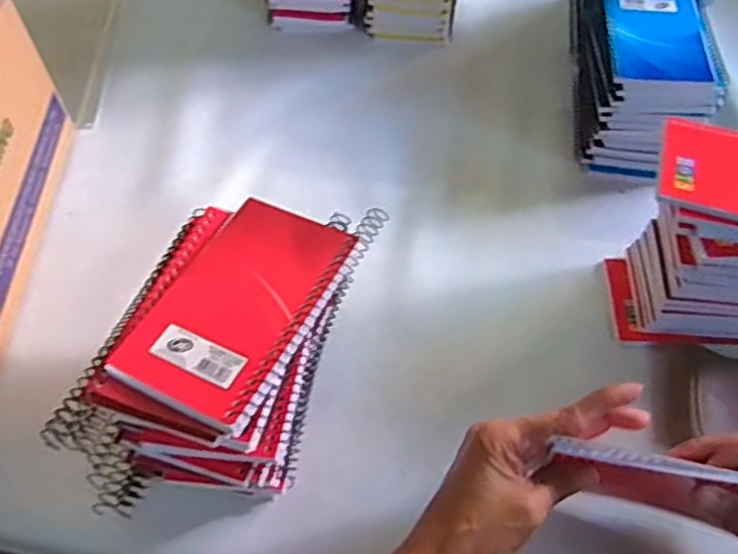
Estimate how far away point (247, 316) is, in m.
0.366
